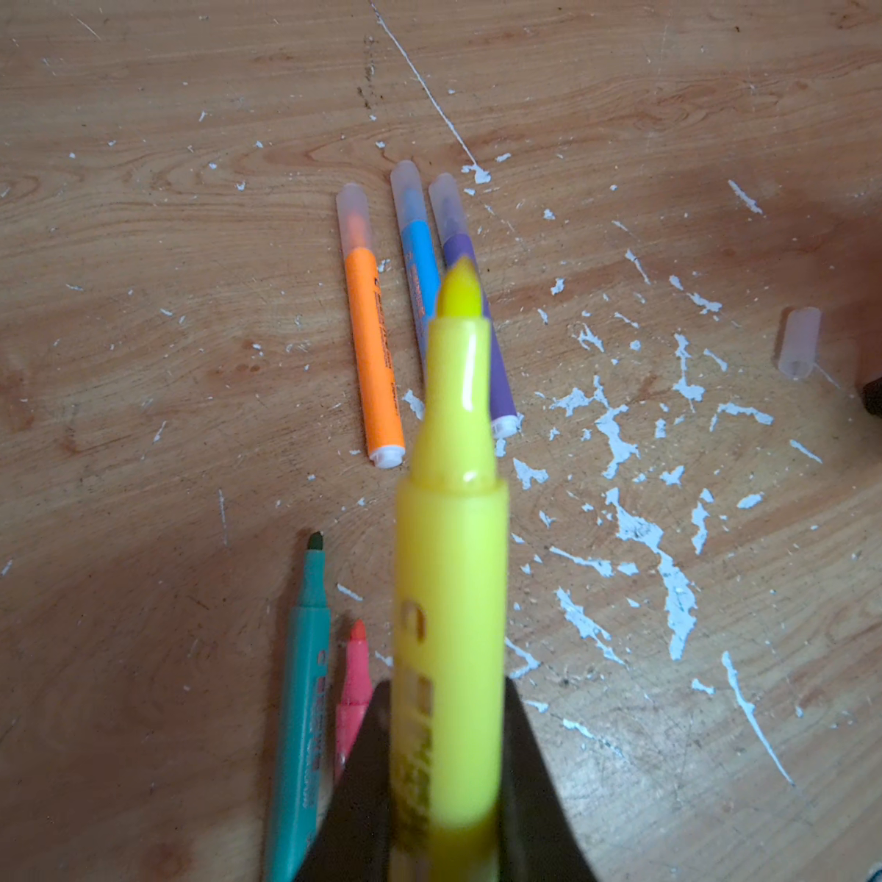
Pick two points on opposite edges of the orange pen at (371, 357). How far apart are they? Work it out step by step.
Real size ≈ 13.5 cm
Opposite edges: (347, 184), (388, 468)
Size in the image = √((388 - 347)² + (468 - 184)²) = 287 px
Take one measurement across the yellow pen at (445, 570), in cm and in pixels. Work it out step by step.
Real size ≈ 1.4 cm
Opposite edges: (395, 569), (507, 572)
Size in the image = √((507 - 395)² + (572 - 569)²) = 112 px
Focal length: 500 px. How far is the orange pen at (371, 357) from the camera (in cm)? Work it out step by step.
Distance from the camera = focal length · real size / size in the image = 500 · 13.5 / 287 = 23.5 cm
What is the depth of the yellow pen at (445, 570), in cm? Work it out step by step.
Distance from the camera = focal length · real size / size in the image = 500 · 1.4 / 112 = 6.2 cm
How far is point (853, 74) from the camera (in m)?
0.382
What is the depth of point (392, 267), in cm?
25.0
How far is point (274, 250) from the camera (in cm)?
24.1
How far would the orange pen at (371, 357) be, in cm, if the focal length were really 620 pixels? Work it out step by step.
Distance from the camera = focal length · real size / size in the image = 620 · 13.5 / 287 = 29.2 cm
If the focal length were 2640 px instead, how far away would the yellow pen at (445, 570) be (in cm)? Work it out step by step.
Distance from the camera = focal length · real size / size in the image = 2640 · 1.4 / 112 = 33.0 cm
